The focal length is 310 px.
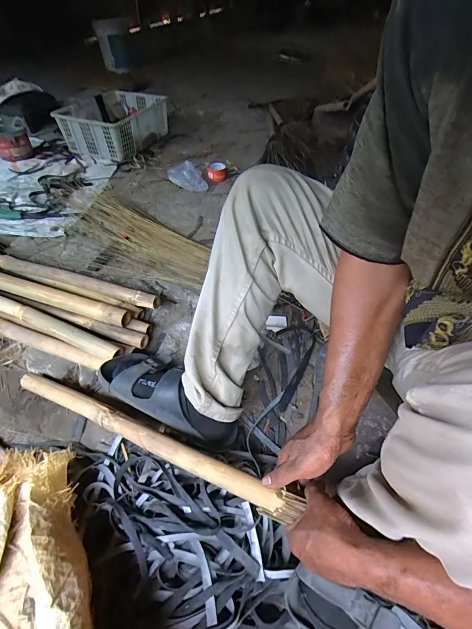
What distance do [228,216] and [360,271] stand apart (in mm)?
240

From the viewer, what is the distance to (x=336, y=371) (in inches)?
15.17

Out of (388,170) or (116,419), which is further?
(116,419)

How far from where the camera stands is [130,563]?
472 mm

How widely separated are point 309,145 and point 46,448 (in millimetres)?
1219

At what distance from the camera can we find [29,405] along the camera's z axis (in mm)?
648

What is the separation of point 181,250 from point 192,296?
18.4 centimetres

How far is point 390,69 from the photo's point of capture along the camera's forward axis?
0.22 m

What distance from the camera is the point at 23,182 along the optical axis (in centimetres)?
111.3

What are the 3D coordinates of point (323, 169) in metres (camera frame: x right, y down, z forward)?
(0.330, -0.549, 1.166)

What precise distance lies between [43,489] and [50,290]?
1.319 feet

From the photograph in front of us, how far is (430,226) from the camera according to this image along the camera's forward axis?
24.7 cm

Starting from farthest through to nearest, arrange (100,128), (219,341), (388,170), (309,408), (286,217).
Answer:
(100,128)
(309,408)
(219,341)
(286,217)
(388,170)

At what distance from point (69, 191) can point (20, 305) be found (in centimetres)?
56.2

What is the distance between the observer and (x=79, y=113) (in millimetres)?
1181

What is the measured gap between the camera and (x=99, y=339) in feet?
2.11

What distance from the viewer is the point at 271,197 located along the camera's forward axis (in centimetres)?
47.5

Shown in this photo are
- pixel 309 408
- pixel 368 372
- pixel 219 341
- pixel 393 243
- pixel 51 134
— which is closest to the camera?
pixel 393 243

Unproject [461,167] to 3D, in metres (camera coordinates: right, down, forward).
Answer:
(0.149, -0.097, 0.203)

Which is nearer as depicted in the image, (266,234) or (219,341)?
(266,234)

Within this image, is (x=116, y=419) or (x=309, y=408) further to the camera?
(x=309, y=408)

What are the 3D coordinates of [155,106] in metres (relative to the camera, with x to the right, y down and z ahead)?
(-0.384, -0.986, 1.463)

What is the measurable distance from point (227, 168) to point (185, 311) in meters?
0.81
